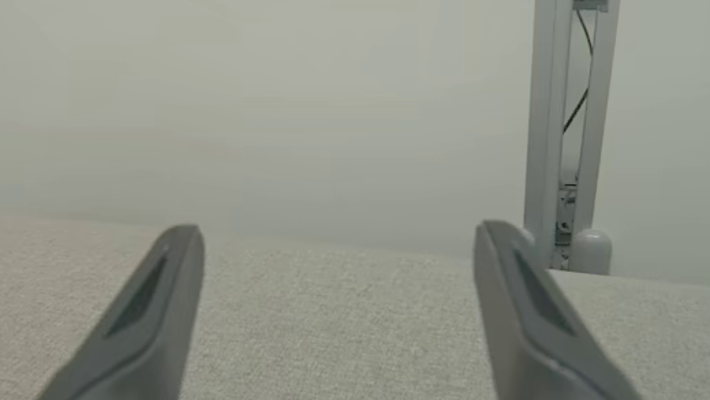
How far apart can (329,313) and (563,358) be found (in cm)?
31.7

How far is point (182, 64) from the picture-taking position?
742 millimetres

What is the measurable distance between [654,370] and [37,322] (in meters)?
0.34

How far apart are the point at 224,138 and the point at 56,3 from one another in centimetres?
24.3

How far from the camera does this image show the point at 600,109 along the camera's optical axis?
26.20 inches

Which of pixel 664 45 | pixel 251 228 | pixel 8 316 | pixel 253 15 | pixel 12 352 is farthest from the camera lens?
pixel 251 228

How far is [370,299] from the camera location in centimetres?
40.5

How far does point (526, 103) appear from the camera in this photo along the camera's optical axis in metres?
0.67

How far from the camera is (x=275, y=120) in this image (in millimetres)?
746

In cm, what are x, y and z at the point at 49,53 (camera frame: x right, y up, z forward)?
(-36.2, 17.3, 77.6)

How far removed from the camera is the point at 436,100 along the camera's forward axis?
0.69 m

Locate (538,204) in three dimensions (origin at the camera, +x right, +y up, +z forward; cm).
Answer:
(19.4, -0.4, 72.1)

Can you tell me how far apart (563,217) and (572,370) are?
2.265 ft

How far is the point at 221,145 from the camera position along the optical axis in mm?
774

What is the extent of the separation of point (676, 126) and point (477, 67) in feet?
0.65

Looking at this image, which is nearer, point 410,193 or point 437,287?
point 437,287

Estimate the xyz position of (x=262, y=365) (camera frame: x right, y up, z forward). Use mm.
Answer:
(-48, -85, 347)

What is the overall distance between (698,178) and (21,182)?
0.81 m

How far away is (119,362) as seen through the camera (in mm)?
77

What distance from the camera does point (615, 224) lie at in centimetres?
71.6

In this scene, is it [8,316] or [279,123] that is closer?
[8,316]

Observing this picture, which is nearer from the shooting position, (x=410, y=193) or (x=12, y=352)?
(x=12, y=352)

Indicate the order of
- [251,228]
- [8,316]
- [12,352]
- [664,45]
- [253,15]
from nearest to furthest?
[12,352] < [8,316] < [664,45] < [253,15] < [251,228]
